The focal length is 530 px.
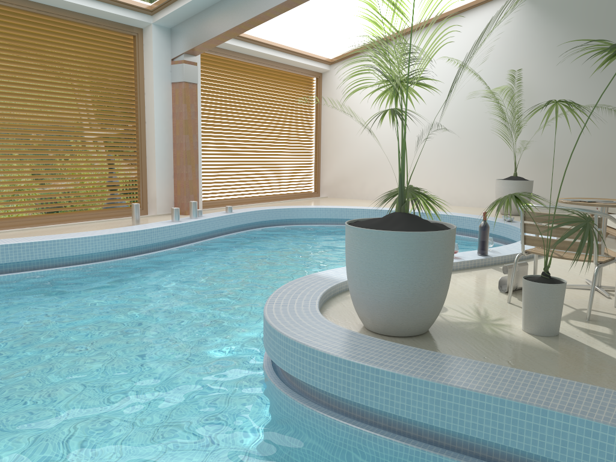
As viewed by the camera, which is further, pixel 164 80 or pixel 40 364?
pixel 164 80

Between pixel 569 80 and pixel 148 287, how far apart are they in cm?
871

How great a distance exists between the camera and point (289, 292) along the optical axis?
3784mm

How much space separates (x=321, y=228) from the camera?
9.57 metres

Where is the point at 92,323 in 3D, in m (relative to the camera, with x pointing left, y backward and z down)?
(1.65, -4.09, 0.71)

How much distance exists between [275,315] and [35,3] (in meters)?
6.27

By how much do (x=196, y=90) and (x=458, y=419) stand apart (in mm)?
7770

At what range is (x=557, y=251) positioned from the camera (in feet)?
13.2

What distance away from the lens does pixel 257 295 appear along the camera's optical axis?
16.4 ft

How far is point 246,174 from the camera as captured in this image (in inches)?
448

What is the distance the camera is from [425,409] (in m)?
2.37

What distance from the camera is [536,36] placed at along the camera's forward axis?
10214 millimetres

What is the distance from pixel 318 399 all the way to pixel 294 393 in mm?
148

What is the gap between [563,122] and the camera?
10119 mm

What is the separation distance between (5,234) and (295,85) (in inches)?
298

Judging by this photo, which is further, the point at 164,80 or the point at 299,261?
the point at 164,80

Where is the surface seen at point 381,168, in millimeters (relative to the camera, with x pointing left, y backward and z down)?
(-1692, -12349, -1441)

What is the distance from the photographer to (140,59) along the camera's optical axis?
857cm

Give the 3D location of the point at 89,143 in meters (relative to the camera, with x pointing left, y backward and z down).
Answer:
(3.37, -8.24, -1.35)

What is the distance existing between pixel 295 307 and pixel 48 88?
6119mm

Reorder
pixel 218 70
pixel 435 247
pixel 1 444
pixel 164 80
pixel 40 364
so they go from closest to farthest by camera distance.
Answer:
pixel 1 444
pixel 435 247
pixel 40 364
pixel 164 80
pixel 218 70

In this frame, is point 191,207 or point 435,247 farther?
point 191,207

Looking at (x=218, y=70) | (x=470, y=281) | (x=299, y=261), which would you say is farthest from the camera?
(x=218, y=70)
